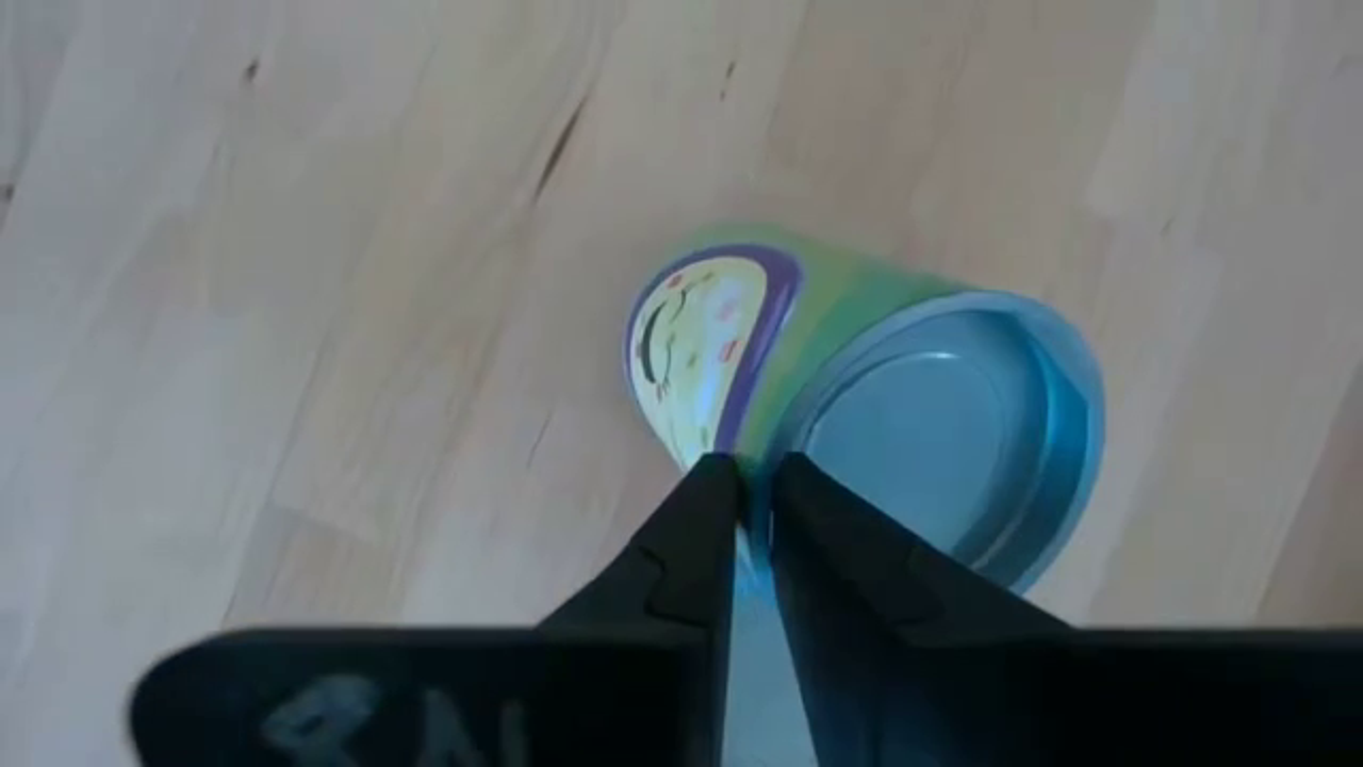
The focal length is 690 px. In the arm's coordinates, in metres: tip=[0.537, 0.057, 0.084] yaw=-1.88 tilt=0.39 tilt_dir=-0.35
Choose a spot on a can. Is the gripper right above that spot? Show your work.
Can: pixel (831, 354)
Going straight down, the gripper lands at: (711, 453)
Offset right in the picture ~ 0.012 m
Offset up in the picture ~ 0.022 m
Picture right, in the arm's axes = (cos(yaw), sin(yaw)) = (cos(-1.88), sin(-1.88)) = (-0.304, -0.953)
Picture up, in the arm's axes = (-sin(yaw), cos(yaw)) = (0.953, -0.304)
Move = offset right * picture right + offset up * picture up = 0.012 * (-0.304, -0.953) + 0.022 * (0.953, -0.304) = (0.017, -0.018) m
Target = tip + move = (0.537, 0.057) + (0.017, -0.018) = (0.554, 0.039) m
Length of the move = sqrt(0.017**2 + (-0.018)**2) = 0.025 m
Lined up (within 0.02 m)? 0.025 >= 0.02, so no
